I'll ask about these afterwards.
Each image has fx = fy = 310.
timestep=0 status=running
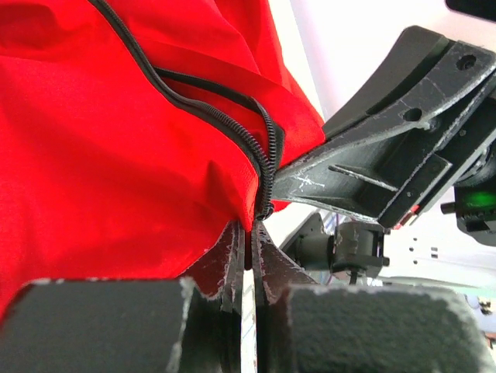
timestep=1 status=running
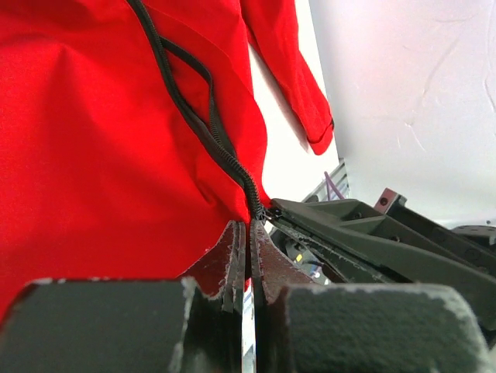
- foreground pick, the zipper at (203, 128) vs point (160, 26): the zipper at (203, 128)
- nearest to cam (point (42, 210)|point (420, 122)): point (42, 210)
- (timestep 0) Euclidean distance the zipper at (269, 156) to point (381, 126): 58 mm
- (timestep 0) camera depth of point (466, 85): 138 mm
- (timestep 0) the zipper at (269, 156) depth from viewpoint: 137 mm
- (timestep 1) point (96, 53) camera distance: 193 mm
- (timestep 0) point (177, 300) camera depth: 32 mm
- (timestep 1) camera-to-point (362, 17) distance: 630 mm
